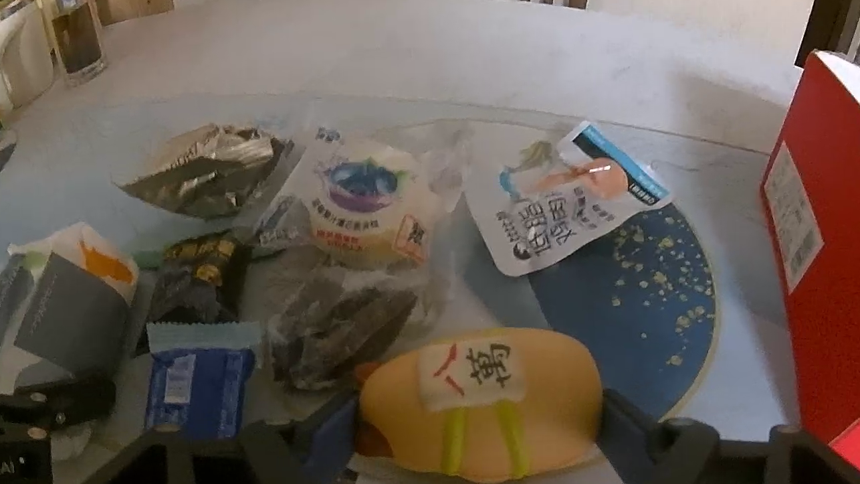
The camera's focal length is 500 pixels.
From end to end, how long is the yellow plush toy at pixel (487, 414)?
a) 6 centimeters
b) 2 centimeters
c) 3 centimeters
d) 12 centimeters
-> a
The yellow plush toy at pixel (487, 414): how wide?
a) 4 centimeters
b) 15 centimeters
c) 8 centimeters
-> a
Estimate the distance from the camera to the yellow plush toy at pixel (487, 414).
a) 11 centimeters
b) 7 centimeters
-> a
